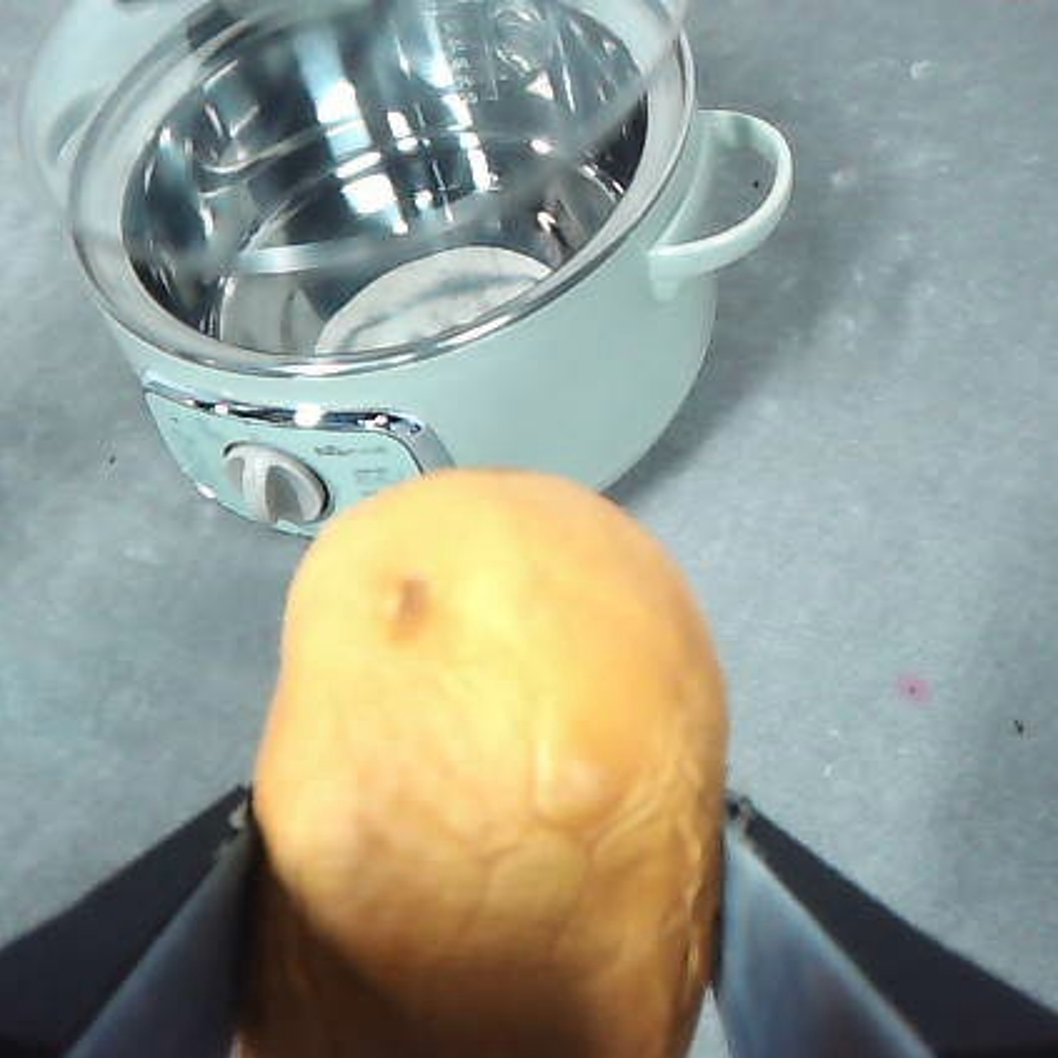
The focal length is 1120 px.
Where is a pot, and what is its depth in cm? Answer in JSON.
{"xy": [431, 353], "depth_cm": 35.7}
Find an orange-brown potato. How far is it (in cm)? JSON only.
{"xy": [483, 799], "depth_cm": 9.8}
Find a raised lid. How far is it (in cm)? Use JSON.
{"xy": [403, 101], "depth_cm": 48.1}
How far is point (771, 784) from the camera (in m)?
0.404
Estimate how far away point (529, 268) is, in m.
0.519
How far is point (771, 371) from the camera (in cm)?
49.2
